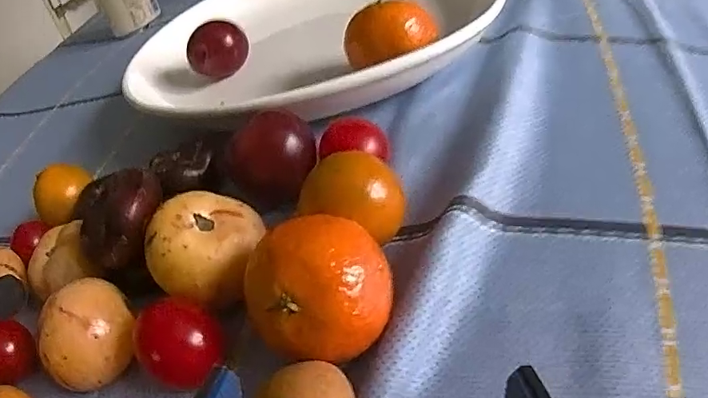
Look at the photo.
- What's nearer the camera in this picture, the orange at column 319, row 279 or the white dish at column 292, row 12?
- Looks like the orange.
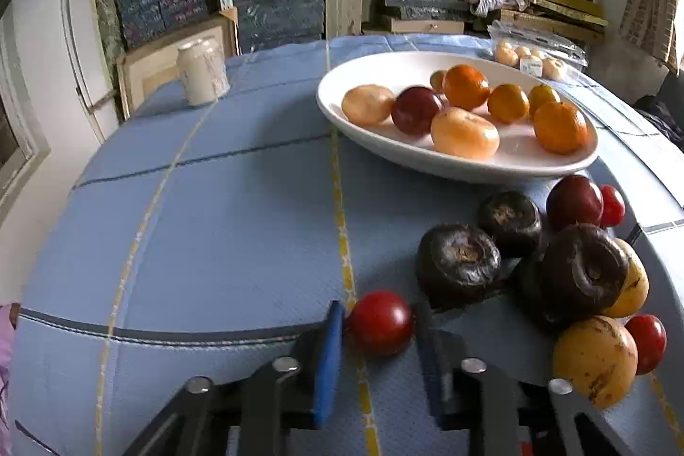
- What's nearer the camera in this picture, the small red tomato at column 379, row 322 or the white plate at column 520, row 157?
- Looks like the small red tomato.
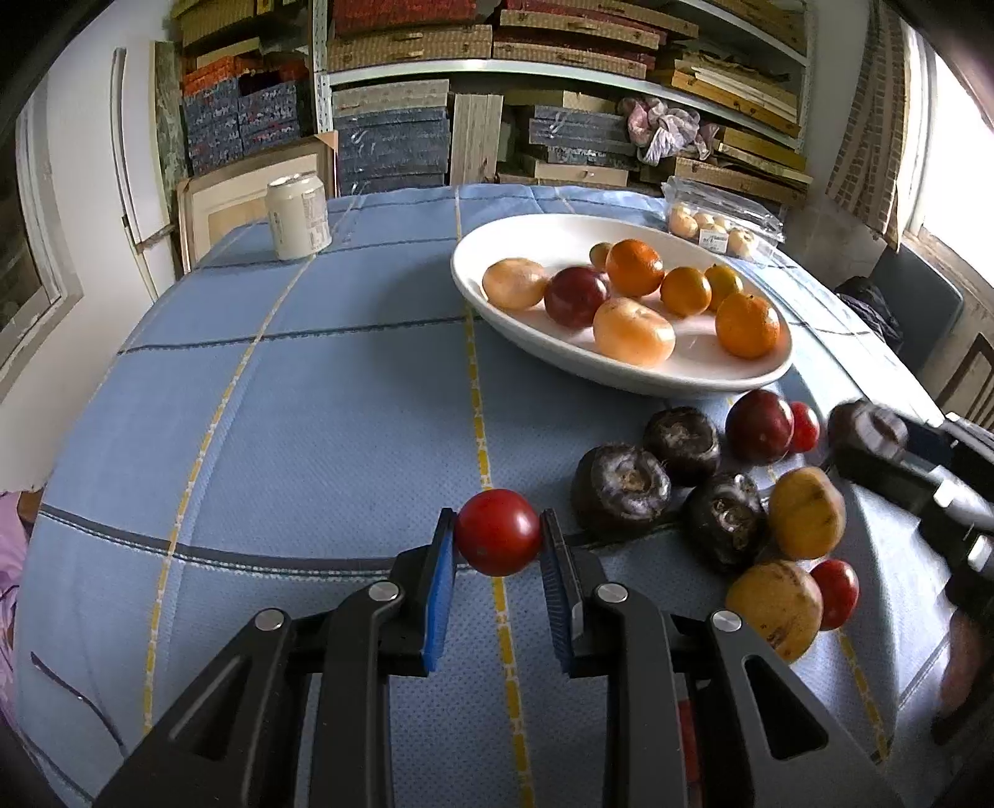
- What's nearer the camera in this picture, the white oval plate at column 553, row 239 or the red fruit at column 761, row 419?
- Looks like the red fruit.
